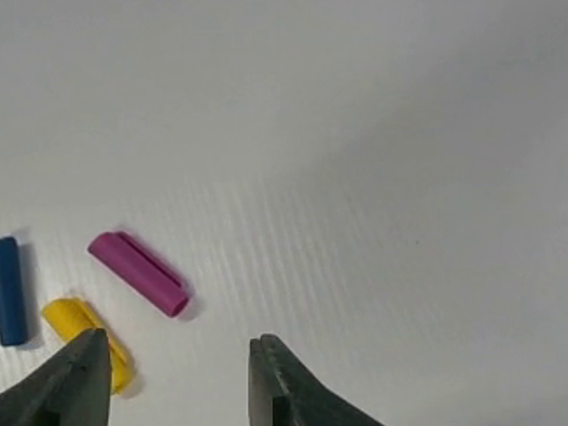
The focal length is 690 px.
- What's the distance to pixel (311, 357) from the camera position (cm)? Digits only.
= 24.0
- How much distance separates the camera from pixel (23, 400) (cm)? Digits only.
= 9.7
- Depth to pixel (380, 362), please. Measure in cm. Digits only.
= 23.7
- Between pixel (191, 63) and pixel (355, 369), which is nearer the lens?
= pixel (355, 369)
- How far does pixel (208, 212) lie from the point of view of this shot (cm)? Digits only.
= 25.8
